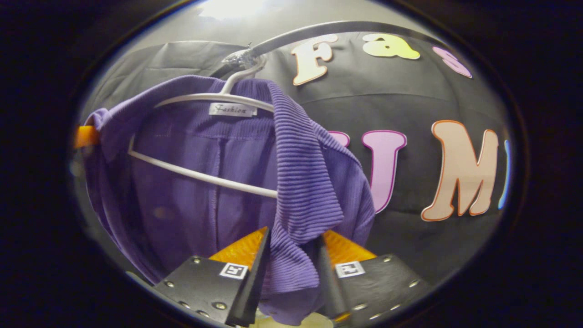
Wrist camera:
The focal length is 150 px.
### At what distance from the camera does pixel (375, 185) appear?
Estimated at 34.3 centimeters.

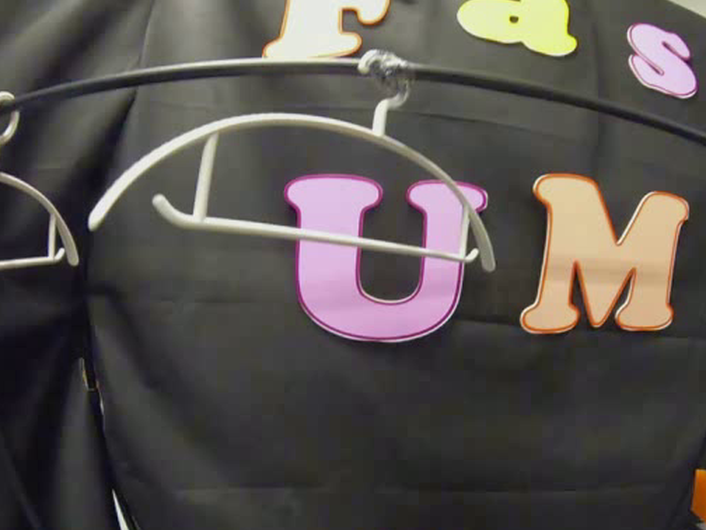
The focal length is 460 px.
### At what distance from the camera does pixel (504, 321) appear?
Estimated at 68.4 centimeters.

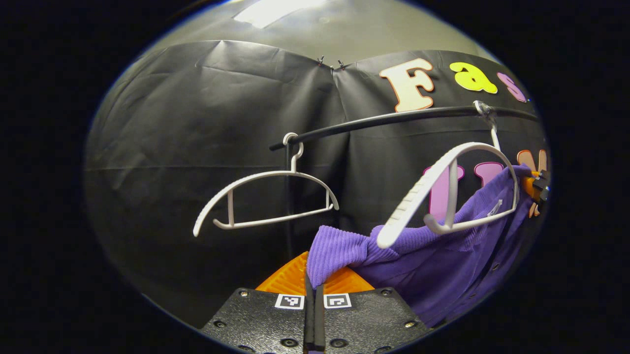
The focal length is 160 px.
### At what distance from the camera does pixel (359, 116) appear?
Estimated at 62.1 centimeters.

